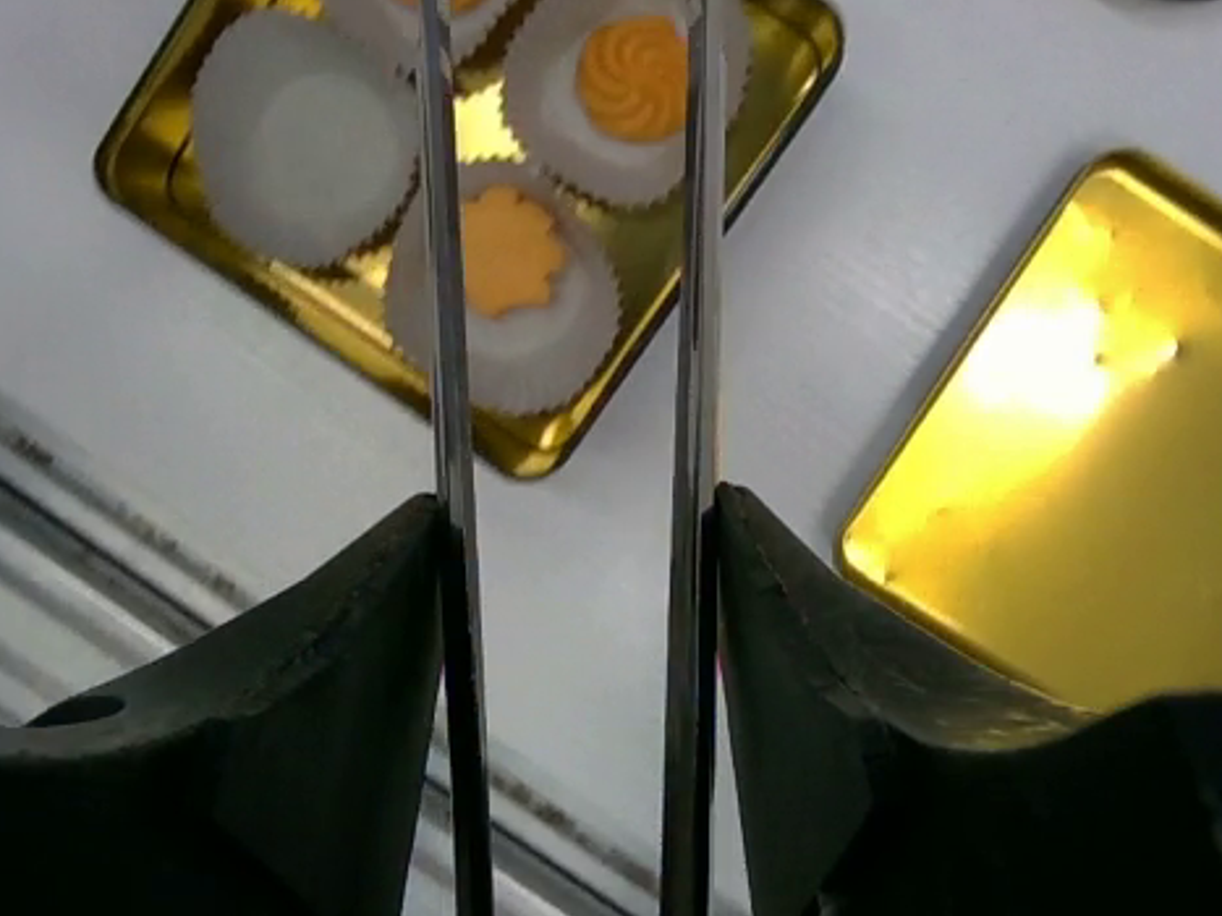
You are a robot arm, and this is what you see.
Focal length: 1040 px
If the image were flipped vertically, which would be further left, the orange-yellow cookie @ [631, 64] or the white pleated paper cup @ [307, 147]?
The white pleated paper cup.
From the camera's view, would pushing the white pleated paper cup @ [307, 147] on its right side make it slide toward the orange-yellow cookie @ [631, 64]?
No.
